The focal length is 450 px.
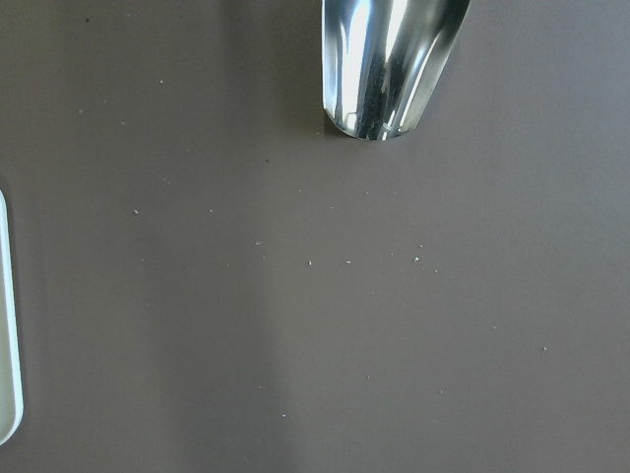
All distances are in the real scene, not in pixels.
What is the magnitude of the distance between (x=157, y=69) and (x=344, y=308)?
227mm

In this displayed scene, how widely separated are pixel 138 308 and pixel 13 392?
0.12 meters

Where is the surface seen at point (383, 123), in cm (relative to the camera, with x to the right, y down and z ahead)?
(4.7, -7.8, 32.1)

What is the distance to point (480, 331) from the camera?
350mm

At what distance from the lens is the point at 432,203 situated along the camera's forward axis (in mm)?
342

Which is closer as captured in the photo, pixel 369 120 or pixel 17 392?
pixel 369 120

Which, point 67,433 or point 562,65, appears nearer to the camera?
point 562,65

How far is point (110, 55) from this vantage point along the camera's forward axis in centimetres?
33.6

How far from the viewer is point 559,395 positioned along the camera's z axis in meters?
0.35

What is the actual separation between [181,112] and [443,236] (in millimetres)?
217

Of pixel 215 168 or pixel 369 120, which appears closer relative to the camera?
pixel 369 120

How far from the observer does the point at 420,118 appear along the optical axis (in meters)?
0.34

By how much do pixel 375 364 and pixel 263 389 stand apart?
0.294 feet

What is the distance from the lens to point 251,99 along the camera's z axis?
0.34 metres

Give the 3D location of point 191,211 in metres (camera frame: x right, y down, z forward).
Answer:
(-0.095, -0.018, 0.345)

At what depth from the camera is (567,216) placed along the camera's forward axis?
34.2cm

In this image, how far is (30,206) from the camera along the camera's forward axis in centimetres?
34.6

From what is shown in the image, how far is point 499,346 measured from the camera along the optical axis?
1.150 feet

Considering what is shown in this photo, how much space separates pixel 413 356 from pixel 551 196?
0.521ft

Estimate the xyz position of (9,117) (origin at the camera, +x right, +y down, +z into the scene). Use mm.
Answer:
(-231, -88, 341)

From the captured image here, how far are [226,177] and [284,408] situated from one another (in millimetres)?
184
